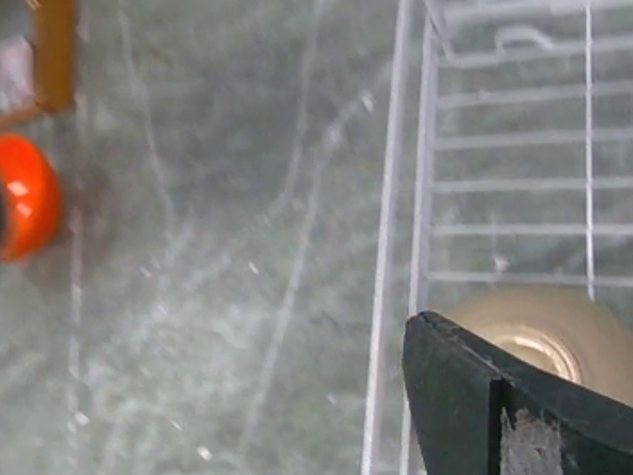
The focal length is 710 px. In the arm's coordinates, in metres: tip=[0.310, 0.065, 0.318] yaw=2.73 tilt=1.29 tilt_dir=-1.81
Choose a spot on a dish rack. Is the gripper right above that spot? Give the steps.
Dish rack: pixel (589, 24)
Going straight down, the gripper lands at: (491, 434)
Gap right in the image: about 0.089 m
Gap up in the image: about 0.238 m
Image right, in the arm's axes = (cos(yaw), sin(yaw)) = (cos(2.73), sin(2.73)) = (-0.916, 0.400)
Image up, in the arm's axes = (-sin(yaw), cos(yaw)) = (-0.400, -0.916)
Move = gap right * image right + gap up * image up = 0.089 * (-0.916, 0.400) + 0.238 * (-0.400, -0.916) = (-0.177, -0.182) m
Target = tip + move = (0.310, 0.065) + (-0.177, -0.182) = (0.133, -0.117) m
Distance to move = sqrt((-0.177)^2 + (-0.182)^2) = 0.254 m
Lined up (within 0.02 m)? 0.254 >= 0.02, so no
